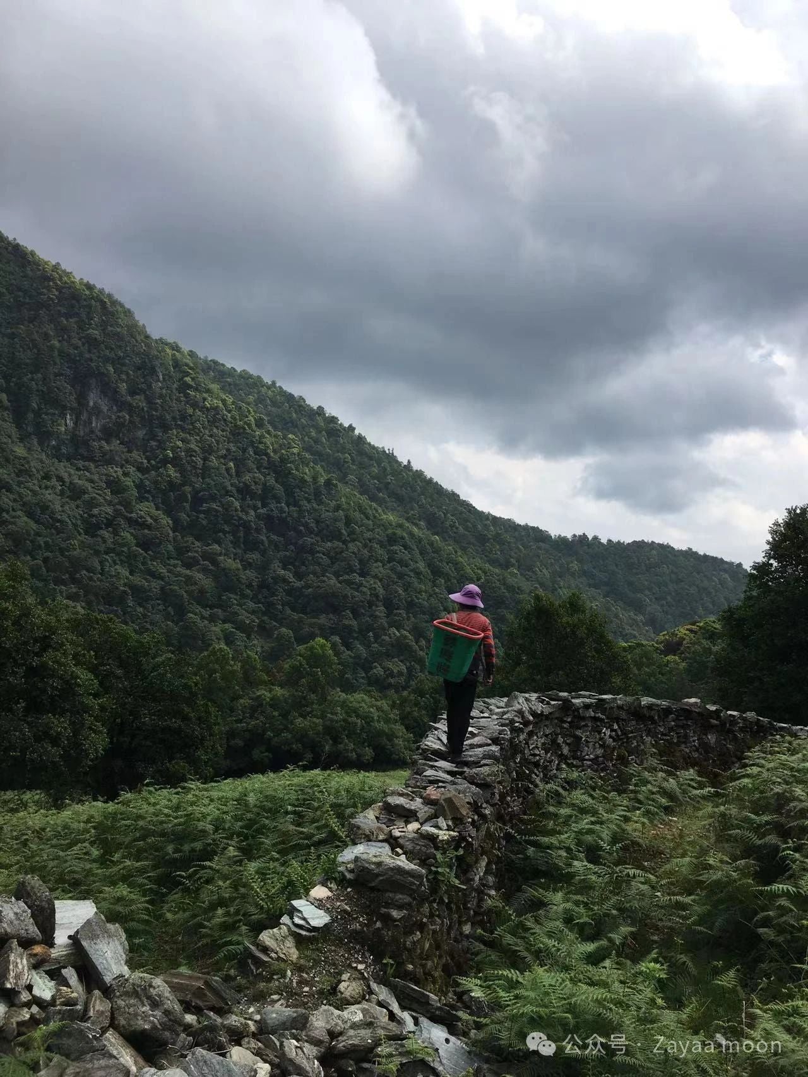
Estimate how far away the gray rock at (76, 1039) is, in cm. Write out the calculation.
Edges: (47, 1044), (105, 1045)
Physical size ≈ 27.3 cm
Apparent size = √((105 - 47)² + (1045 - 1044)²) = 58 px
Focal length ≈ 750 px
Depth = focal length × physical size / apparent size = 750 × 27.3 / 58 = 353.0 cm
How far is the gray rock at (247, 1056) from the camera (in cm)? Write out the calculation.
Edges: (229, 1049), (255, 1066)
Physical size ≈ 15.5 cm
Apparent size = √((255 - 229)² + (1066 - 1049)²) = 31 px
Depth = focal length × physical size / apparent size = 750 × 15.5 / 31 = 375.0 cm
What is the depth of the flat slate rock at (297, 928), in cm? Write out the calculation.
Edges: (281, 917), (313, 936)
Physical size ≈ 26.2 cm
Apparent size = √((313 - 281)² + (936 - 917)²) = 37 px
Depth = focal length × physical size / apparent size = 750 × 26.2 / 37 = 531.1 cm
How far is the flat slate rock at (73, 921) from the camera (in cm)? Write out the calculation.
Edges: (65, 899), (65, 945)
Physical size ≈ 29.2 cm
Apparent size = 945 - 899 = 46 px
Depth = focal length × physical size / apparent size = 750 × 29.2 / 46 = 476.1 cm
